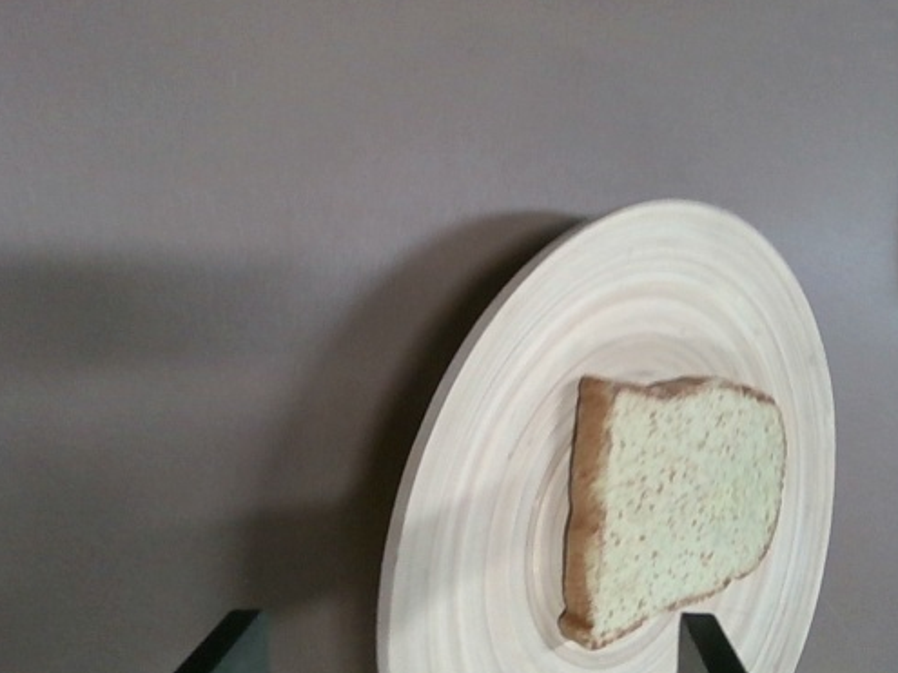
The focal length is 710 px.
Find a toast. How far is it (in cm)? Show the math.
Pixel: (675, 508)
Opposite edges: (668, 610), (683, 378)
Size in the image = √((683 − 668)² + (610 − 378)²) = 232 px
True size ≈ 11.1 cm
Depth = focal length × true size ÷ size in the image = 710 × 11.1 ÷ 232 = 34.0 cm
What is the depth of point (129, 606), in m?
0.20
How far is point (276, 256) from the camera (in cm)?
22.2
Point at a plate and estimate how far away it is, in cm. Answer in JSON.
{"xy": [476, 670], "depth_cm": 26.7}
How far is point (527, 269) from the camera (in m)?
0.25
